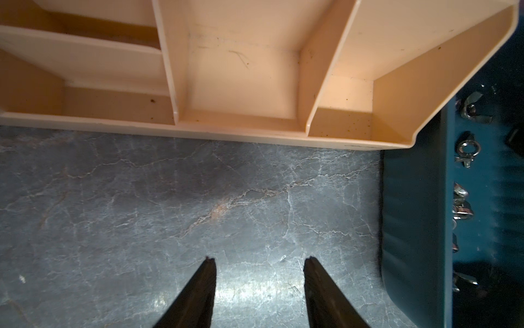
Camera frame vertical offset sign from the tool axis for the beige slotted plastic file organiser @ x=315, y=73: Up.
the beige slotted plastic file organiser distance along gripper axis: 5.7 centimeters.
lateral correction for the beige slotted plastic file organiser: Right.
